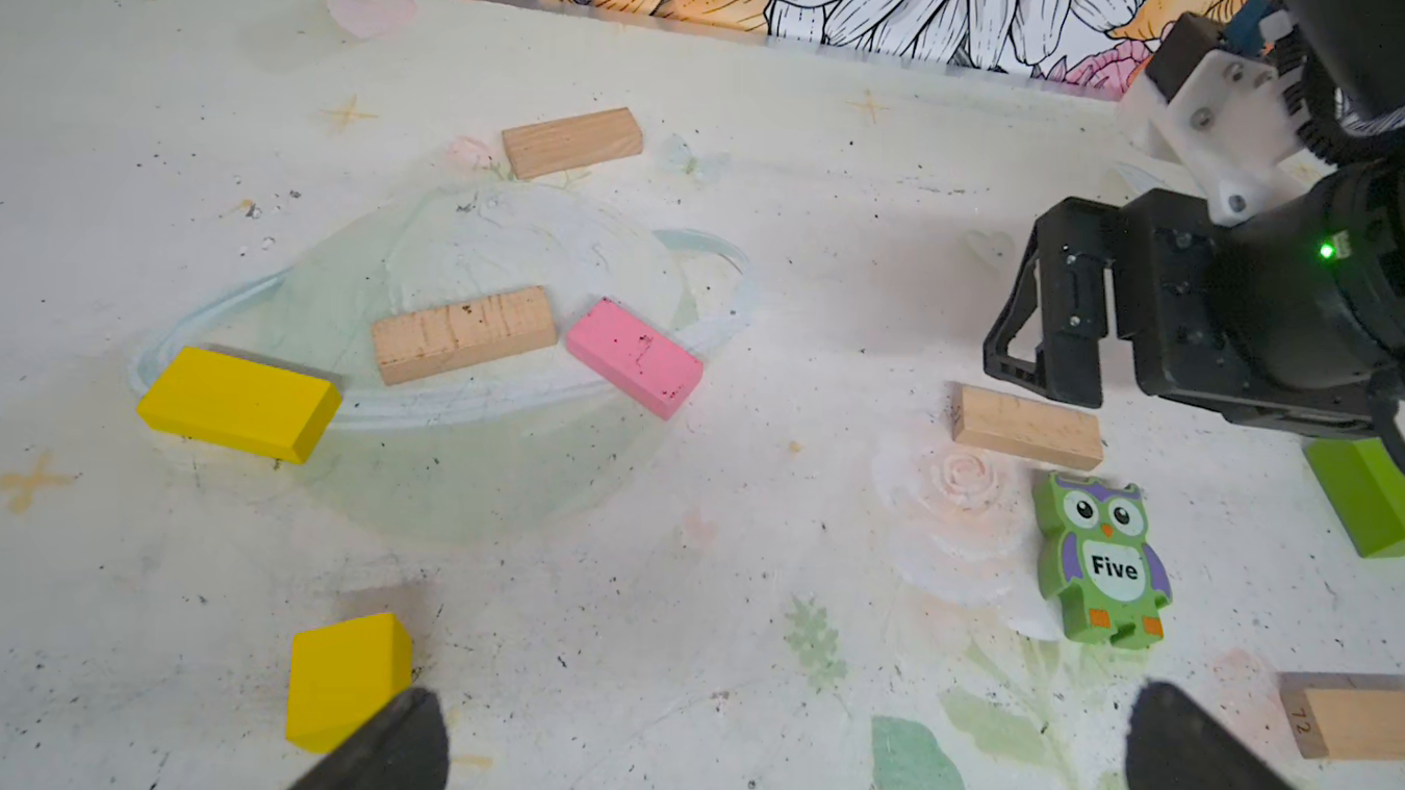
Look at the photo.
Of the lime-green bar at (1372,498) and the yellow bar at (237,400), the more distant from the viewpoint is the lime-green bar.
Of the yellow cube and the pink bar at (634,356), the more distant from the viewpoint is the pink bar.
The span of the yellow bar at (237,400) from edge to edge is 3.4 centimeters.
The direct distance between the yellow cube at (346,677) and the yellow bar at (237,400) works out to 12.4 centimeters.
